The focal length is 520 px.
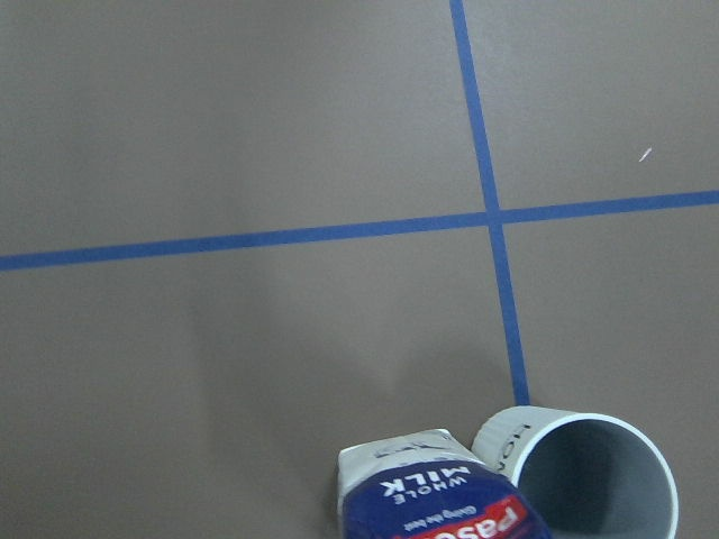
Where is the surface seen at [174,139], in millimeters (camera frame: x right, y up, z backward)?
(-131, 94, -370)

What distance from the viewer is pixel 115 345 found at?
34.6 centimetres

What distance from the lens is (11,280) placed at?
0.351m

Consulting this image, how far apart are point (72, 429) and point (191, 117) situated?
225 millimetres

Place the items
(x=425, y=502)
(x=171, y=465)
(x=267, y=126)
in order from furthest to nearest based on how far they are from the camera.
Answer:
(x=267, y=126) → (x=171, y=465) → (x=425, y=502)

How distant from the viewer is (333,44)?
0.386 m

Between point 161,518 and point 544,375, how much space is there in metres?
0.265

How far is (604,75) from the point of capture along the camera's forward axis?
1.274ft

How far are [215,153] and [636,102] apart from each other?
0.310m

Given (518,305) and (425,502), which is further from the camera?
(518,305)

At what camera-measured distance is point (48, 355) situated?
0.344m

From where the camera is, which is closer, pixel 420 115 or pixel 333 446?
pixel 333 446

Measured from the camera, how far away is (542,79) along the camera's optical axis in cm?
38.6

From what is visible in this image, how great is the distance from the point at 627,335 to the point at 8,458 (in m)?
0.416

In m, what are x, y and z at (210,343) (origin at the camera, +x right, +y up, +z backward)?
(-0.099, -0.047, -0.348)

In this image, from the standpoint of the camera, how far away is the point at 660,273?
1.199 ft

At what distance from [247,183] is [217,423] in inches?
6.45

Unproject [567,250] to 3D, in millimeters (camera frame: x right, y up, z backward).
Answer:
(145, 15, -366)

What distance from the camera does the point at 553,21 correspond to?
39.4 cm

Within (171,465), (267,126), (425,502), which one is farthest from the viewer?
(267,126)

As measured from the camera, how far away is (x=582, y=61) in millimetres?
390

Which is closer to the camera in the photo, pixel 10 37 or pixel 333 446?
pixel 333 446

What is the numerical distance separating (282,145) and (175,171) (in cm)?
7.7
